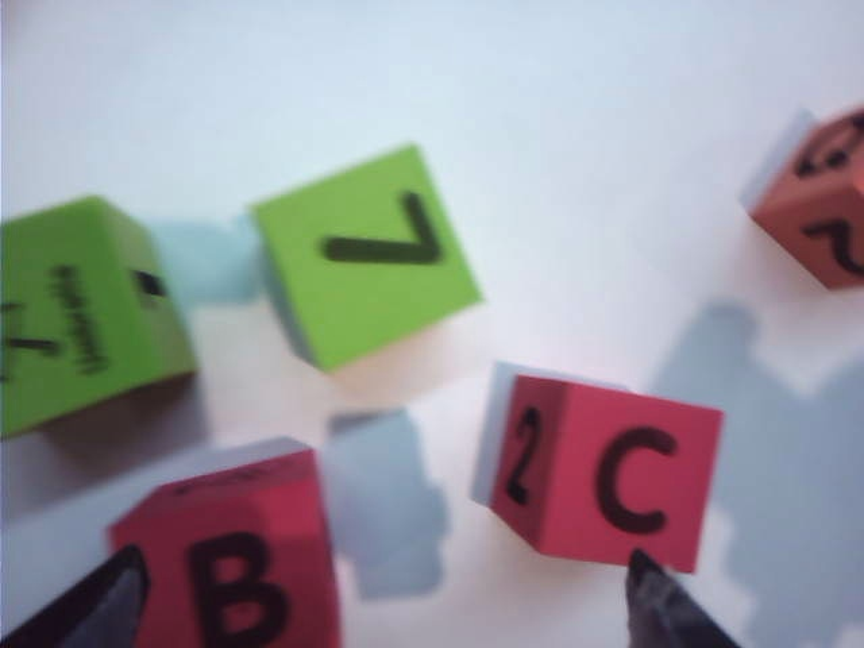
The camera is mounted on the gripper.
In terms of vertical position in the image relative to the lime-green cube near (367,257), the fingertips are further down.
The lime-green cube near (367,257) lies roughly 9.2 cm from the fingertips.
